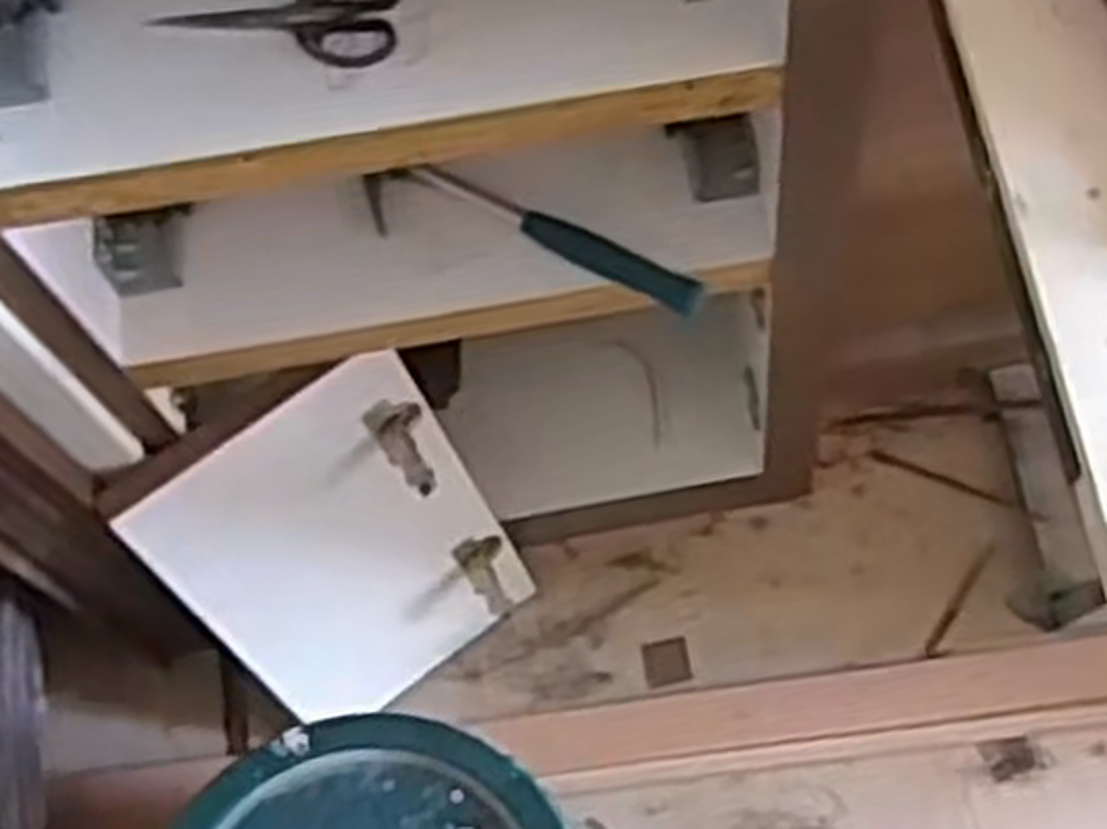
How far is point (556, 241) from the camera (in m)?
0.994
